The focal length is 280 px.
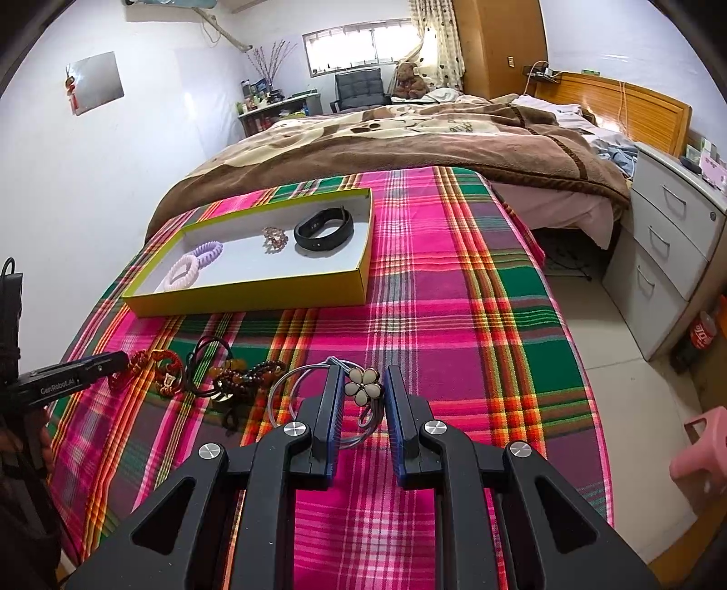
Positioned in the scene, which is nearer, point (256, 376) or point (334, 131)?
point (256, 376)

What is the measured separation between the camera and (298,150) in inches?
31.22

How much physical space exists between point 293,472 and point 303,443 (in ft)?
0.035

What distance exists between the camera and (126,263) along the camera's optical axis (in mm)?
1178

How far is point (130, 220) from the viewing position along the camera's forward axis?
1168 millimetres

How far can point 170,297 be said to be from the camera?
0.714 feet

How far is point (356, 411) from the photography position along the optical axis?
14.8 cm

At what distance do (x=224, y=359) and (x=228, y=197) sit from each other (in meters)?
0.713

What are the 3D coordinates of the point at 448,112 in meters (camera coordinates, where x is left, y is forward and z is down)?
(-0.412, 1.045, -0.910)

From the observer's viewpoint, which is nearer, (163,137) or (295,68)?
(163,137)

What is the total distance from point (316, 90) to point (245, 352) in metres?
3.058

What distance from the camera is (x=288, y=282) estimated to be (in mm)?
194

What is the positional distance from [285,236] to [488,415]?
260 mm

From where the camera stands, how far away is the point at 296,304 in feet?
0.695

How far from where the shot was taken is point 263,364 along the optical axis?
0.542 ft

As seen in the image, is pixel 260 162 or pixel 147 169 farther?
pixel 147 169

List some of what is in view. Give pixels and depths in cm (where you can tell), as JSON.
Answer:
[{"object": "brown blanket", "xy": [386, 145], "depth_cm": 74.5}, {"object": "plaid cloth", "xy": [454, 282], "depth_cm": 20.7}, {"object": "wire necklace", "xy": [361, 386]}, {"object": "tray", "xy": [255, 297], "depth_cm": 20.9}, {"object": "pink stool", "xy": [701, 446]}]

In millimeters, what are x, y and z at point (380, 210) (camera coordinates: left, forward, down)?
(-22, 312, -109)
